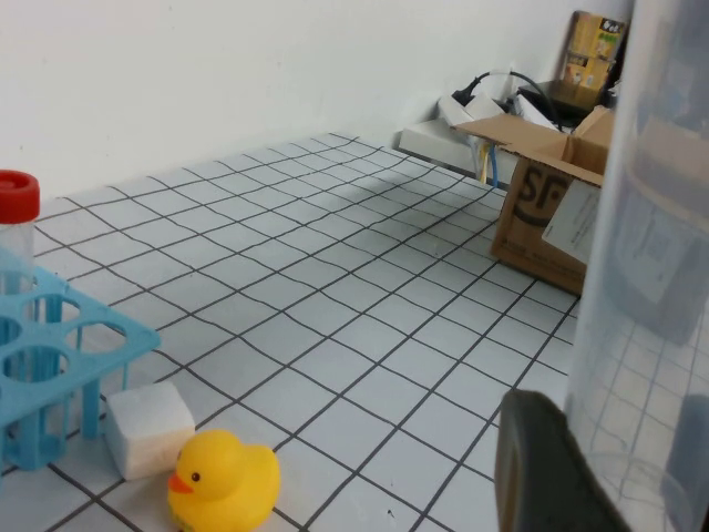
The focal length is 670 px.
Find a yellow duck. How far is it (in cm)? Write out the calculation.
Location: (224, 478)
Edge pixels: (168, 481), (280, 481)
Apparent size = 280 - 168 = 112 px
Actual size ≈ 5.0 cm
Distance = focal length · actual size / apparent size = 670 · 5.0 / 112 = 29.9 cm
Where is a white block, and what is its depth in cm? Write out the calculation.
Location: (149, 428)
Edge pixels: (106, 443), (191, 415)
Apparent size = √((191 - 106)² + (443 - 415)²) = 89 px
Actual size ≈ 4.2 cm
Distance = focal length · actual size / apparent size = 670 · 4.2 / 89 = 31.6 cm
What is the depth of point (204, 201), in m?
0.623
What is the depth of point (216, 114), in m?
0.704
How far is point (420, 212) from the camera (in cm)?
72.5
